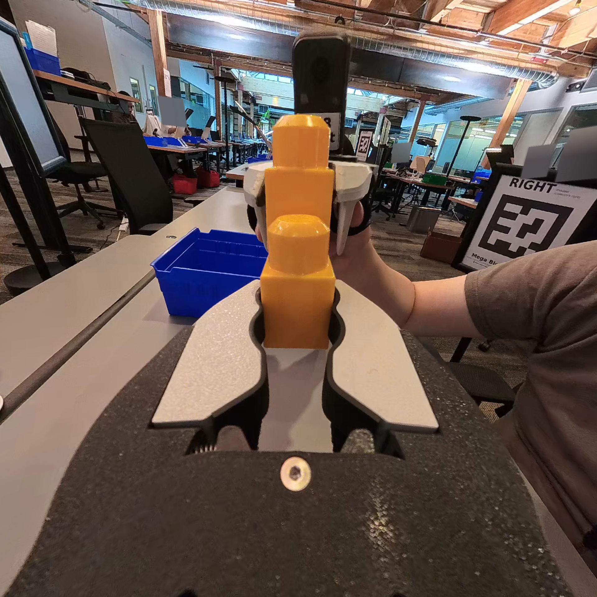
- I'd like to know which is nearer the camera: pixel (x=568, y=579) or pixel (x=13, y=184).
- pixel (x=568, y=579)
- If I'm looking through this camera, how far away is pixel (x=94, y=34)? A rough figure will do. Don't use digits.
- four hundred eighty-two centimetres
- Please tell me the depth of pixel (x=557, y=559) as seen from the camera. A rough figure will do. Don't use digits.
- twenty-three centimetres
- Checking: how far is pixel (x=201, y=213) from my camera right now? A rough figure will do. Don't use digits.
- one hundred fourteen centimetres
